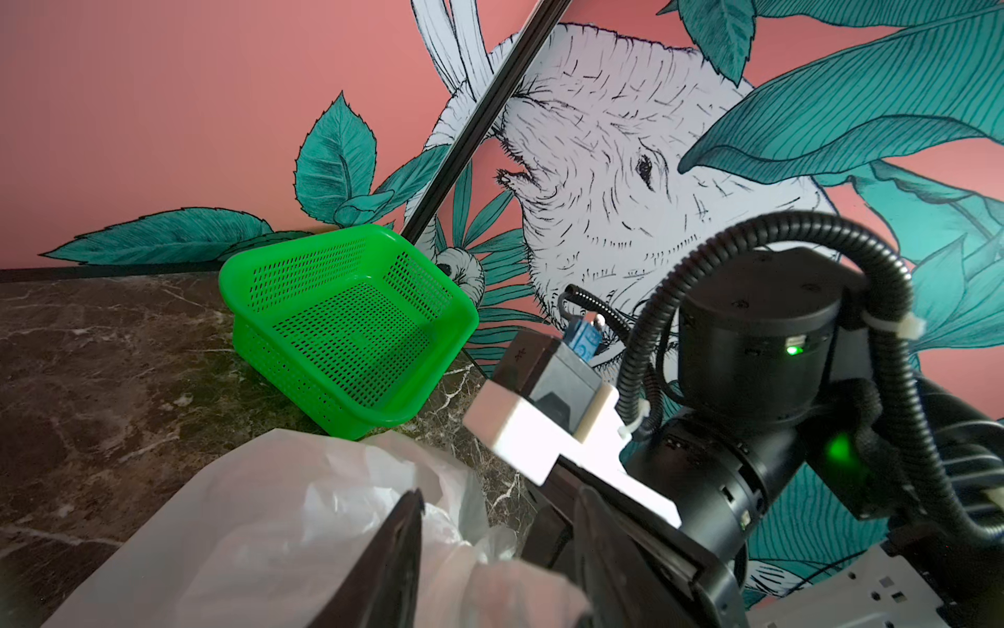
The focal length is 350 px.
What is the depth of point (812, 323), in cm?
13.1
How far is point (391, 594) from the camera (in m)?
0.062
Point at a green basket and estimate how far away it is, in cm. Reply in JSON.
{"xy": [353, 321], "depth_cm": 58.7}
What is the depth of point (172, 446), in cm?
32.8
